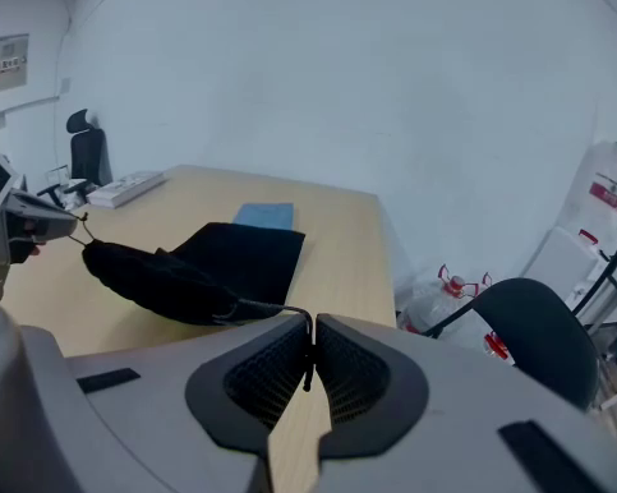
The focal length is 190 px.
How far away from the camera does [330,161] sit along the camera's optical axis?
26.85 inches

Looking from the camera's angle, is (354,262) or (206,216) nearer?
(354,262)

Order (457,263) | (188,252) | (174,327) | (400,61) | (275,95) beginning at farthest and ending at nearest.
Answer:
(457,263) → (275,95) → (400,61) → (188,252) → (174,327)

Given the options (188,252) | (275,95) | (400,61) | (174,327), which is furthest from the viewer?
(275,95)

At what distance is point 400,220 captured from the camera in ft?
2.42

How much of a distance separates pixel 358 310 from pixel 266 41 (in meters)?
0.89

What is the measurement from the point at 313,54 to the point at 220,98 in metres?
0.43

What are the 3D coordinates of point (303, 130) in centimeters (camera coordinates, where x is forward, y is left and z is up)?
(63.9, 2.2, 43.2)

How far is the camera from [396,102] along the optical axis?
19.74 inches

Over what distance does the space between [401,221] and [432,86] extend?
52.6cm

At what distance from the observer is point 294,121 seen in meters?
0.63

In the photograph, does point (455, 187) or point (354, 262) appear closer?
point (354, 262)

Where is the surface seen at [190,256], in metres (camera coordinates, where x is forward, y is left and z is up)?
(0.334, 0.220, -0.023)

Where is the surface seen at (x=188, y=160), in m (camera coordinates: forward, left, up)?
(0.833, 0.624, 0.423)

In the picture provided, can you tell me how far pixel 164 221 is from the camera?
1.401 ft

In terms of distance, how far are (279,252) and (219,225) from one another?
0.16m

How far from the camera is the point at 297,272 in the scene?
1.142 ft

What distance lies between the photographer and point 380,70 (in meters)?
0.45

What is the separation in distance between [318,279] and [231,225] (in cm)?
21.8

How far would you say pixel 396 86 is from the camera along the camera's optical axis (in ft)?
1.54

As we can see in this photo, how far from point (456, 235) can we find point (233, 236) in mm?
858

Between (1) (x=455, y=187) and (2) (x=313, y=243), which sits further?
(1) (x=455, y=187)

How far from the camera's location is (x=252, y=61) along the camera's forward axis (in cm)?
51.7
